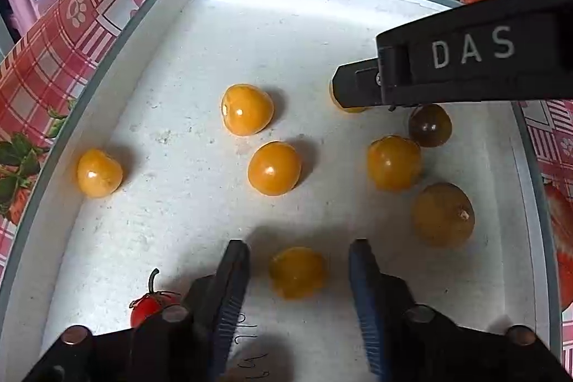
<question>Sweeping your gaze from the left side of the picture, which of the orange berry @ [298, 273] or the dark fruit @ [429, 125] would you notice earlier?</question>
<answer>The orange berry</answer>
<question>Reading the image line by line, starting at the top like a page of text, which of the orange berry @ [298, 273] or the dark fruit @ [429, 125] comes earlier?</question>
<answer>The dark fruit</answer>
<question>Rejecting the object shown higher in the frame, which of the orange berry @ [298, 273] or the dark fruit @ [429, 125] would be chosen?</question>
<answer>The orange berry</answer>
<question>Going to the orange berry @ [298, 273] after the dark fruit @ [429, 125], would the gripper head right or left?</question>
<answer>Left</answer>
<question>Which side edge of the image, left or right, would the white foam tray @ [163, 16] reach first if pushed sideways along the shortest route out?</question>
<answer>Left</answer>
